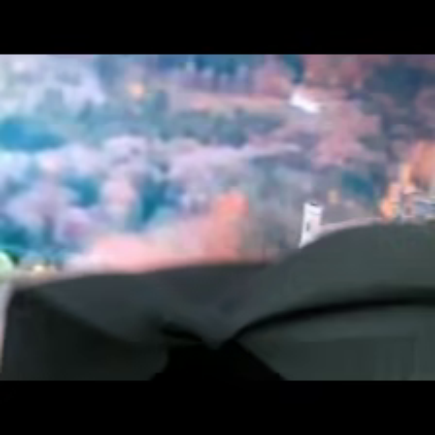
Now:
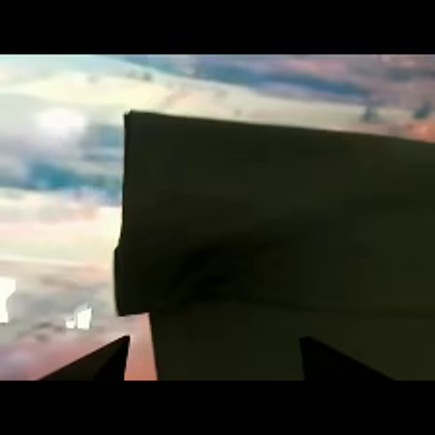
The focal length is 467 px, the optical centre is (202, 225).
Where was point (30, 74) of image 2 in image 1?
out of view
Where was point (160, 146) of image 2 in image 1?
out of view
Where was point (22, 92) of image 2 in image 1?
out of view
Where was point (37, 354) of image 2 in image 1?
out of view
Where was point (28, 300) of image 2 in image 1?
out of view
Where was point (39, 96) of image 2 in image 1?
out of view
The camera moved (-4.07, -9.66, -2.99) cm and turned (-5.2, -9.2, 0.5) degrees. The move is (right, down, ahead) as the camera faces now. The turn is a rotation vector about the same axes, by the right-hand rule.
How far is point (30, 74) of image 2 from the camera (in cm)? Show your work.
Same point in image 1: out of view, so can't triangulate
Estimated depth: about 25.5 cm
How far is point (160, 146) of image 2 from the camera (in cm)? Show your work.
Same point in image 1: out of view, so can't triangulate
Estimated depth: about 27.8 cm
